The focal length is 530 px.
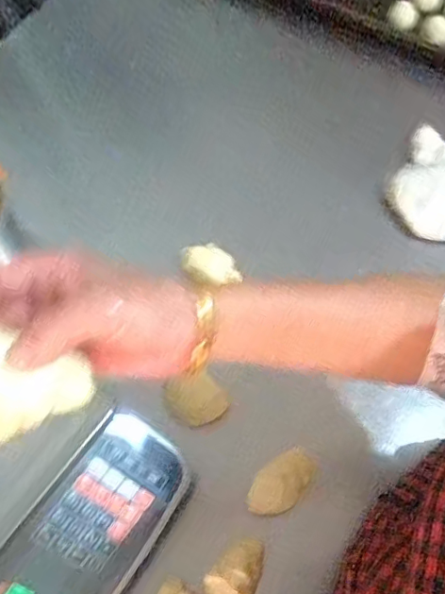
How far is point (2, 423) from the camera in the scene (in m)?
0.268

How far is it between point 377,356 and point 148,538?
0.988 ft

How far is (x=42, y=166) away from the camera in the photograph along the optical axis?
4.973 feet

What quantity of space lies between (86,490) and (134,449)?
5.6 centimetres

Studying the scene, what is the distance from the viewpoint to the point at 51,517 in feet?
1.478

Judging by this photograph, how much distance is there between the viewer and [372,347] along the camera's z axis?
336 millimetres

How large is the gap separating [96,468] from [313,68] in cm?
78.1

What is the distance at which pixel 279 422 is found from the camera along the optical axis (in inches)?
23.42

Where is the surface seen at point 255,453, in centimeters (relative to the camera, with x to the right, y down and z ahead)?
(3.9, 19.2, 59.5)

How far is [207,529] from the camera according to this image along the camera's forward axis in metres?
0.563

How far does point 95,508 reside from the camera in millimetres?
465

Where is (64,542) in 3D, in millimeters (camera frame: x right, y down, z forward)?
(-139, 222, 448)

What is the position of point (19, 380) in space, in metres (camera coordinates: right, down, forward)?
(-0.095, 0.046, 0.269)

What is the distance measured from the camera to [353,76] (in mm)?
885

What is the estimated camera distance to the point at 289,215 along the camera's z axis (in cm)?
136.7
